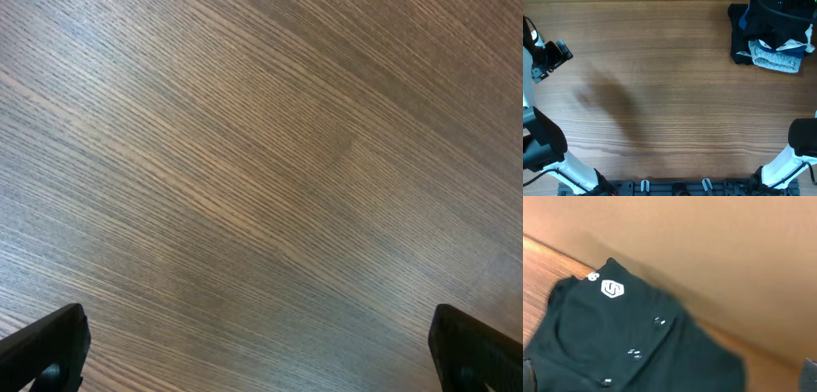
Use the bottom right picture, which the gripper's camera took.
Am I, at my fingertips, closer than 20 in to the black shirt at (634, 366)?
yes
